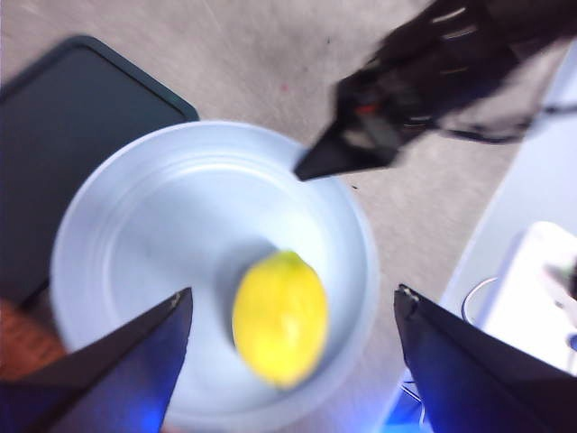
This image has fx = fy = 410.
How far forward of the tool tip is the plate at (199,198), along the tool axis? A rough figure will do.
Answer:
Around 21 cm
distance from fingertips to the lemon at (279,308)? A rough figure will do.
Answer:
Around 13 cm
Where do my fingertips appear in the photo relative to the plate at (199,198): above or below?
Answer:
Below
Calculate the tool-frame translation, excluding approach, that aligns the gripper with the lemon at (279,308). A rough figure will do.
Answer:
Left: 1 cm; down: 7 cm
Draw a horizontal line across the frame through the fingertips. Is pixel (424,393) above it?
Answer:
No
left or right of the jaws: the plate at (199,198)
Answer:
Left
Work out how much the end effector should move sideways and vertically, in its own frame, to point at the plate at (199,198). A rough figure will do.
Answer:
Left: 8 cm; down: 3 cm
